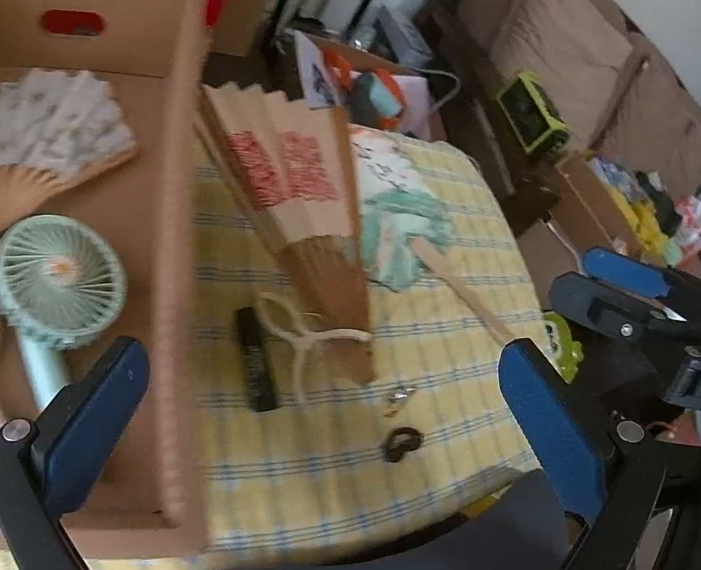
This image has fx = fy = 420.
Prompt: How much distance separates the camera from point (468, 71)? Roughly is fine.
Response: 81cm

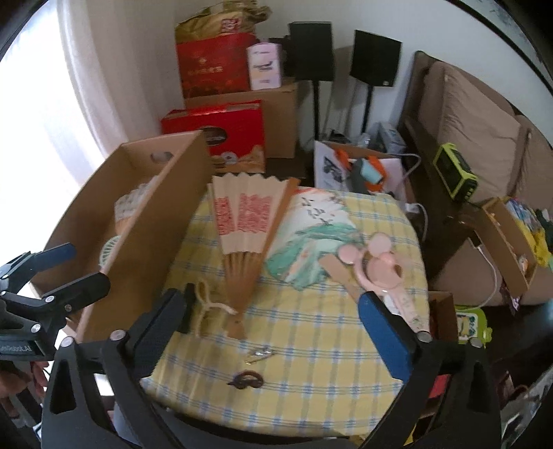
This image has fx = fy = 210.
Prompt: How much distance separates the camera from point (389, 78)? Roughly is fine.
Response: 58cm

